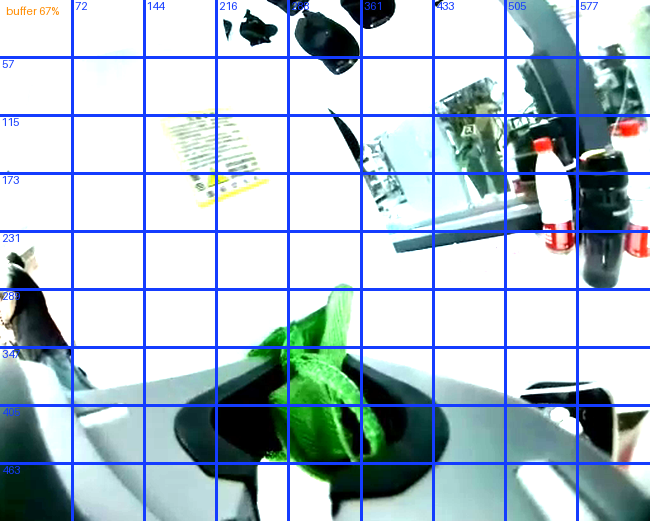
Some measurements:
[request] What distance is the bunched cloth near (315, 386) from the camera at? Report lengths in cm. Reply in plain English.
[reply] 7.6 cm.
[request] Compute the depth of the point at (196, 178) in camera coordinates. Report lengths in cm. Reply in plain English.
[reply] About 9.2 cm.
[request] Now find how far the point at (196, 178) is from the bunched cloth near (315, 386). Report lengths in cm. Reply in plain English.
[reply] Close to 12.6 cm.
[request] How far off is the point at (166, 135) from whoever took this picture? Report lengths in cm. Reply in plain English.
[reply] Close to 8.0 cm.
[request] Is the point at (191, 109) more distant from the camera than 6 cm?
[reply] yes
